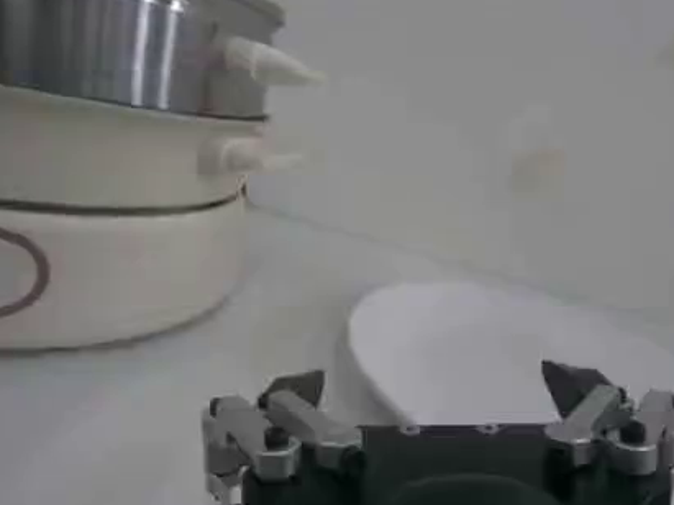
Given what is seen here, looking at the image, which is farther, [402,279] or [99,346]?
[402,279]

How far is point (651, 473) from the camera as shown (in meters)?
0.11

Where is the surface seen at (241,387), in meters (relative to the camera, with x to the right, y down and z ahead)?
(-0.057, 0.083, 0.338)

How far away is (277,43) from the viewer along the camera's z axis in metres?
0.68

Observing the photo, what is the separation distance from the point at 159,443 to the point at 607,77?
587mm

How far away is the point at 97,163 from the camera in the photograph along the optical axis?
0.996 ft

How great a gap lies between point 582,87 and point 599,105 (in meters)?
0.03

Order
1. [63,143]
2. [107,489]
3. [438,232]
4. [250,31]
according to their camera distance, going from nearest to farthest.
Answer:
1. [107,489]
2. [63,143]
3. [250,31]
4. [438,232]

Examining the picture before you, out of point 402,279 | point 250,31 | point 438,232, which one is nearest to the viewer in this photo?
point 250,31

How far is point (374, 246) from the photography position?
0.69 metres

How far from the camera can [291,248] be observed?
616 mm

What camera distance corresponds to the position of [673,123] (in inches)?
22.73

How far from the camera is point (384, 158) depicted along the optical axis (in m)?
0.68

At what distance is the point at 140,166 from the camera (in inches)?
12.48

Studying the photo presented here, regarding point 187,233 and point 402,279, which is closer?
point 187,233

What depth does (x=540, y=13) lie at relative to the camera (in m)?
0.59

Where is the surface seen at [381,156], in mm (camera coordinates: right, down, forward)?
(58, -122, 677)

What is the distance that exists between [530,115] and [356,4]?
0.812 feet

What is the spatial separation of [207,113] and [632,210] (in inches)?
20.52

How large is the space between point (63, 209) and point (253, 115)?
0.14 m

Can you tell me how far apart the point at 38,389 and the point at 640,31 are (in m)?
0.65

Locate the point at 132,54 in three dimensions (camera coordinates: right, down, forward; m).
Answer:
(-0.104, -0.102, 0.291)

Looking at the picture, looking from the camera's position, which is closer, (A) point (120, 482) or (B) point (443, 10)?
(A) point (120, 482)
